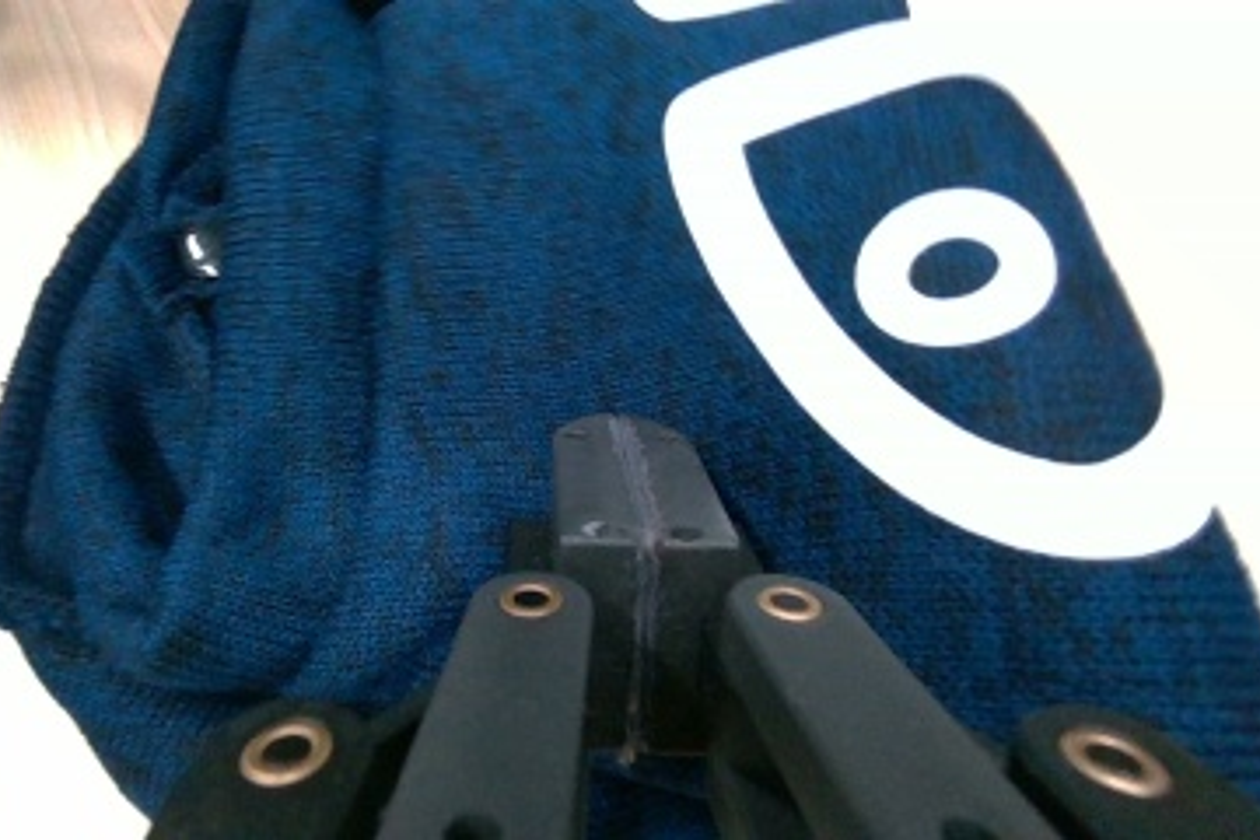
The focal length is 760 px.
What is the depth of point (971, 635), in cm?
9.3
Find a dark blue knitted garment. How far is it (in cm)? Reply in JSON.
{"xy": [715, 222], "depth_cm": 13.1}
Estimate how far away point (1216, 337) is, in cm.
14.6
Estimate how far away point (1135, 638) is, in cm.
9.0
